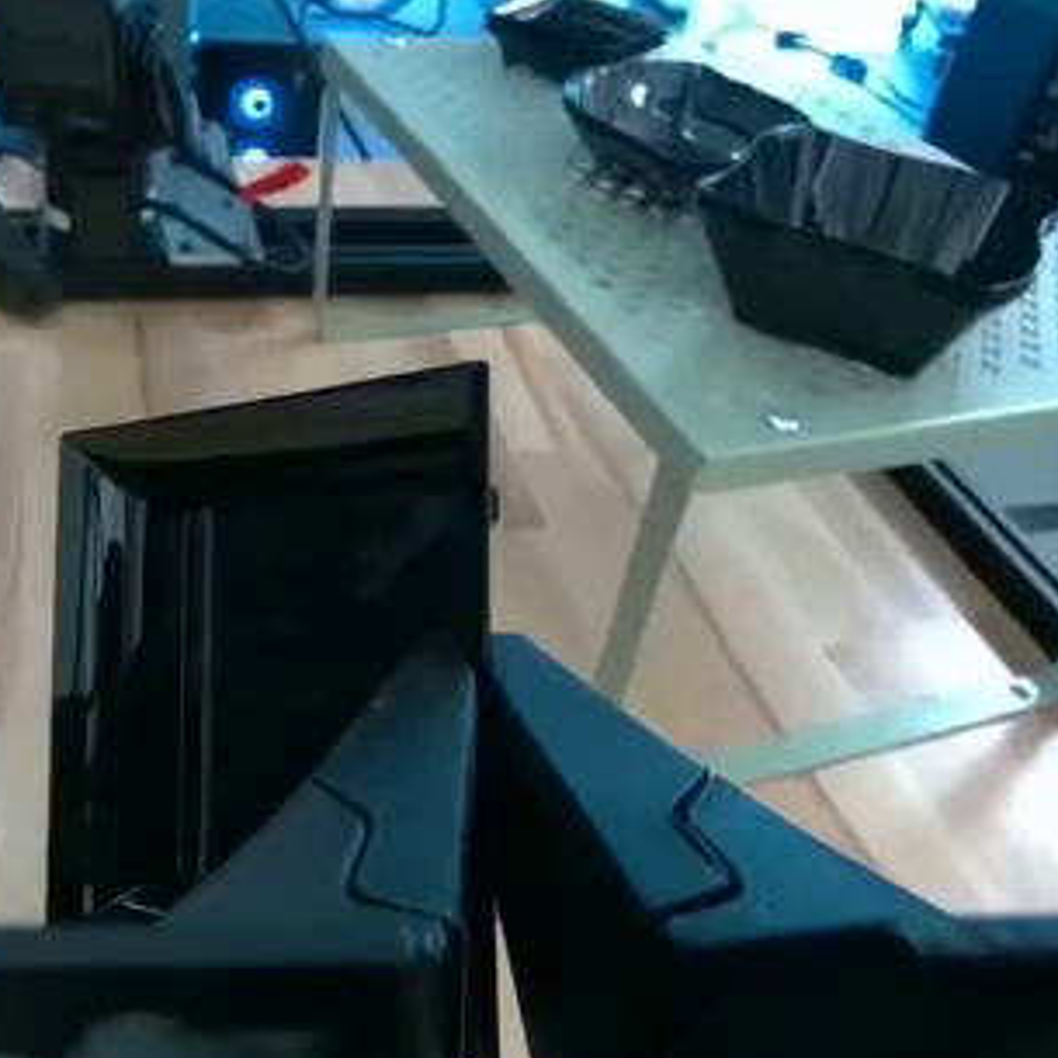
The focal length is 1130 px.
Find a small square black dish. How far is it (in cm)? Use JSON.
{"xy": [875, 213], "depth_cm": 36.8}
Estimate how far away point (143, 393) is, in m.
0.54
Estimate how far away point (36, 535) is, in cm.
45.2
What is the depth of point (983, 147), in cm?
337.4
